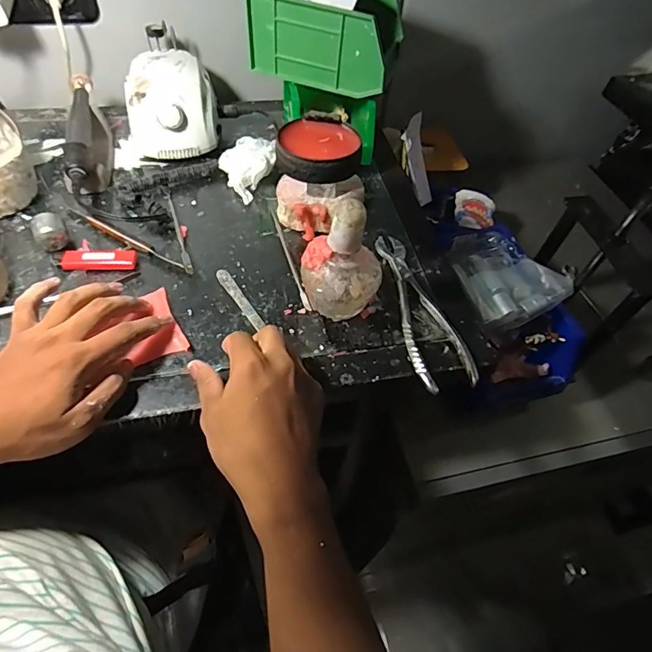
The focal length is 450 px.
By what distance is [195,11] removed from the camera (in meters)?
0.595

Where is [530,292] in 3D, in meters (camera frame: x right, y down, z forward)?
(0.242, -0.039, 0.531)

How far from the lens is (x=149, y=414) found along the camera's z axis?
37.5 centimetres

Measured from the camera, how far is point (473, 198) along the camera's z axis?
2.239ft

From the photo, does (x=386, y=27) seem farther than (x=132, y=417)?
Yes

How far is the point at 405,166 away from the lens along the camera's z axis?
1.970 feet

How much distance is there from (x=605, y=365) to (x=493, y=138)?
18.91 inches

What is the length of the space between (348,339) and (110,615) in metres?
0.299

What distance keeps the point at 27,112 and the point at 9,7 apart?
120 mm

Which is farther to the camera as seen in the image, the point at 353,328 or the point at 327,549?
the point at 353,328

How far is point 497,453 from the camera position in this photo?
55.0 cm

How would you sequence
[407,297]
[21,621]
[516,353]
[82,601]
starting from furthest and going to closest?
[516,353], [407,297], [82,601], [21,621]

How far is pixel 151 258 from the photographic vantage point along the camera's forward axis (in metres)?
0.468

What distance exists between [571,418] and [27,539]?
599mm

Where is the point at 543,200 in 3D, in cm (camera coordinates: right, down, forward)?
(44.2, -25.5, 91.4)

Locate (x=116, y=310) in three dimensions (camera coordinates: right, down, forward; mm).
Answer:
(-179, -13, 384)

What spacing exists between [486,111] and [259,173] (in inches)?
20.49

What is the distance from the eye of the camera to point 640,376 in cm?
62.0

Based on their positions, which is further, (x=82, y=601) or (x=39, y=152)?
(x=39, y=152)

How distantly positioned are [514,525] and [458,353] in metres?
0.759

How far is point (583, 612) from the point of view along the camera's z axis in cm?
90.5

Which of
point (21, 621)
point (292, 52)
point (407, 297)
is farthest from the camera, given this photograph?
point (292, 52)

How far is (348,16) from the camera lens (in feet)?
1.527
